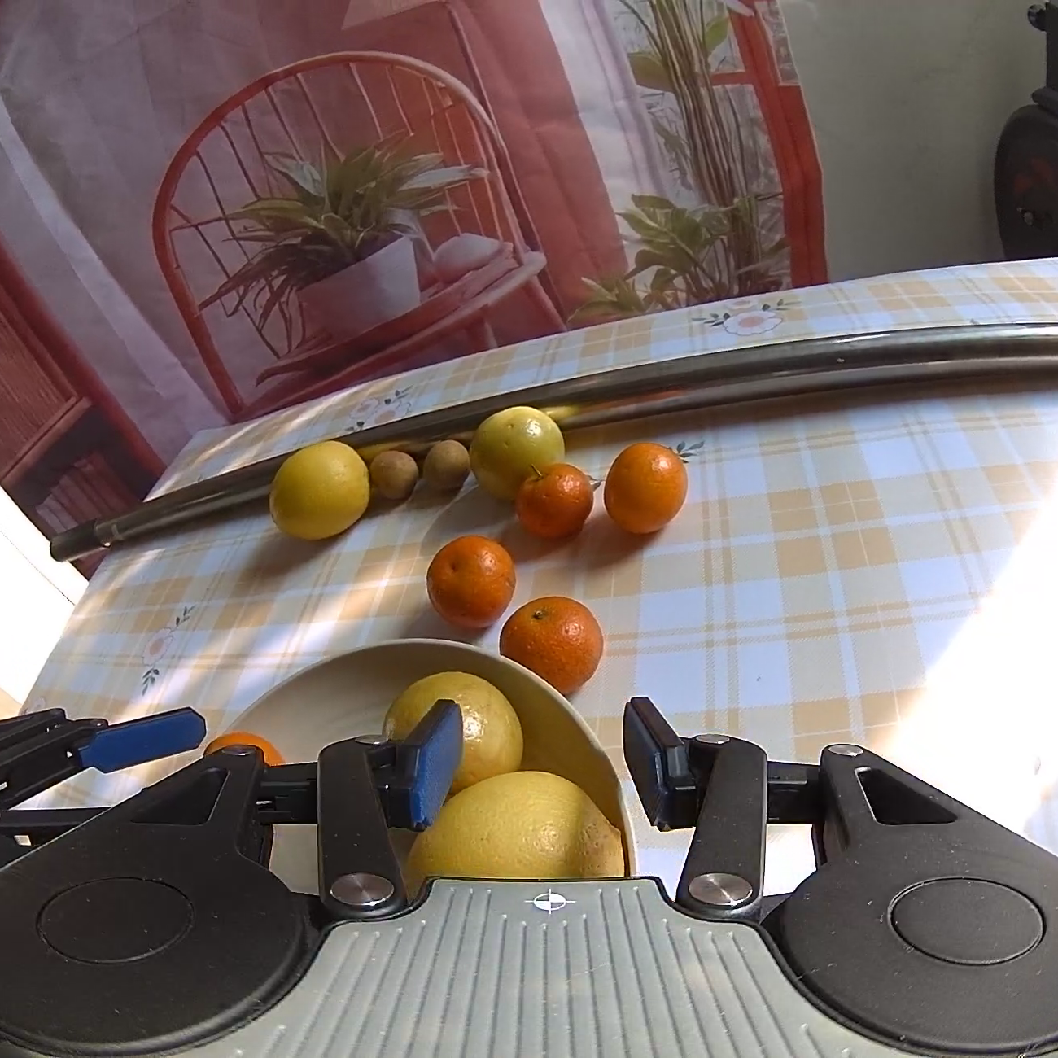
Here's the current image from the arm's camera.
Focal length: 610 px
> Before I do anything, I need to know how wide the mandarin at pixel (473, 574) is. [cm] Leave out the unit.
3.6
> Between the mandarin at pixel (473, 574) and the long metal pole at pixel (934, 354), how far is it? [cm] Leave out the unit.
25.2
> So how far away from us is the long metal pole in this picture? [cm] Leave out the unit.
24.8
